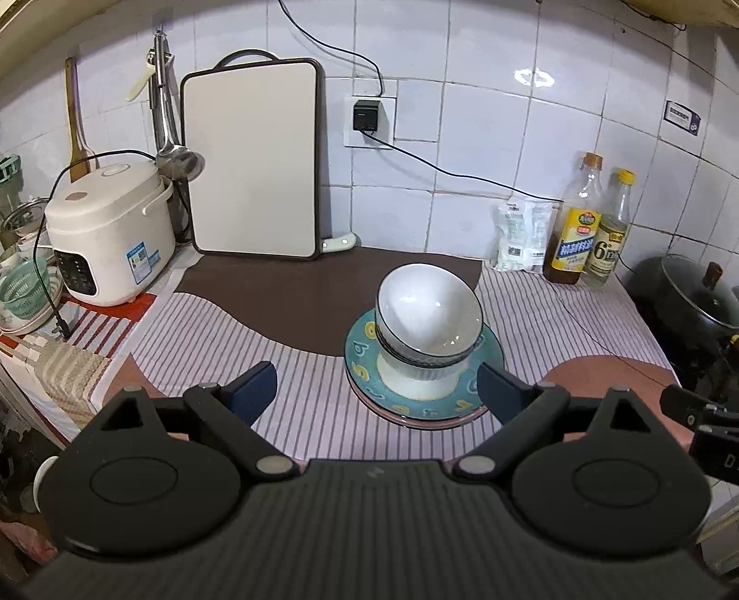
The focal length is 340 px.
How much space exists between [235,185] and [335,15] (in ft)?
1.168

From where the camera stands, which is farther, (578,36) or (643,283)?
(643,283)

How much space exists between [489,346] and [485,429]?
114 millimetres

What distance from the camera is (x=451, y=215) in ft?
2.112

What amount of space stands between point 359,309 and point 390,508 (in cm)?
48.1

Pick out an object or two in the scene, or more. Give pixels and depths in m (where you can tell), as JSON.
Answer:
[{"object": "pink plate", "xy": [415, 423], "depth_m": 0.352}, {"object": "white bowl", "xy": [428, 315], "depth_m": 0.371}, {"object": "rice cooker", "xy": [104, 231], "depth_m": 0.426}, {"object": "teal patterned plate", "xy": [482, 358]}, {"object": "cutting board", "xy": [254, 161], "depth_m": 0.565}]

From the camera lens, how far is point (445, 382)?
38.6cm

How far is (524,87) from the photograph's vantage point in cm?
49.0

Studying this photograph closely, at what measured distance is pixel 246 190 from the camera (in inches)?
23.14

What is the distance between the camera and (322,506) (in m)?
0.050

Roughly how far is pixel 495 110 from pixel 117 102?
2.561 ft

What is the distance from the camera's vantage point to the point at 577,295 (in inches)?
23.21

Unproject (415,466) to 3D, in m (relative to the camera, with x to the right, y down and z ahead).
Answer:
(0.008, 0.035, 0.061)

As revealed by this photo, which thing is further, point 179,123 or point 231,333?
point 179,123

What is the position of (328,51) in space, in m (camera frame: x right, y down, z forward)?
(-0.076, -0.401, 0.489)

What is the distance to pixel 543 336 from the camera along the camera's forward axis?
48.9cm

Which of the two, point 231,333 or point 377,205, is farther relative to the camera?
point 377,205

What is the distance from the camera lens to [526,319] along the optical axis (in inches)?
20.60
